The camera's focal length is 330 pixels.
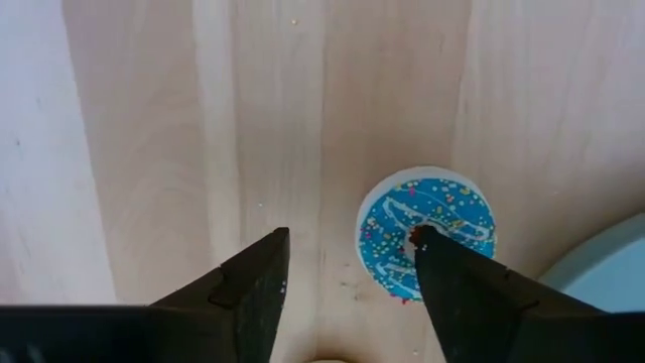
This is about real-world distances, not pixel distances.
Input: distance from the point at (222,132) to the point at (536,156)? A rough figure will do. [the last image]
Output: about 5 inches
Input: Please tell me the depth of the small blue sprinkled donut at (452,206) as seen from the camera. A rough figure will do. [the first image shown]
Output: about 4 inches
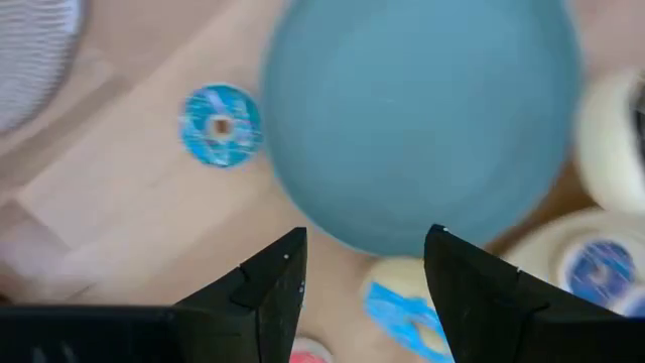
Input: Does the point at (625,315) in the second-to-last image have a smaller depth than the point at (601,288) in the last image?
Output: yes
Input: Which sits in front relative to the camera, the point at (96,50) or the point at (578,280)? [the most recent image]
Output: the point at (96,50)
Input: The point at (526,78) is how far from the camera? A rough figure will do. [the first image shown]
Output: about 4 inches
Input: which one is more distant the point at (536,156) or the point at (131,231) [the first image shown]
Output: the point at (131,231)
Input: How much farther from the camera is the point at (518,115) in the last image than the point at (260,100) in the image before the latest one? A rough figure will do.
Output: 3 inches
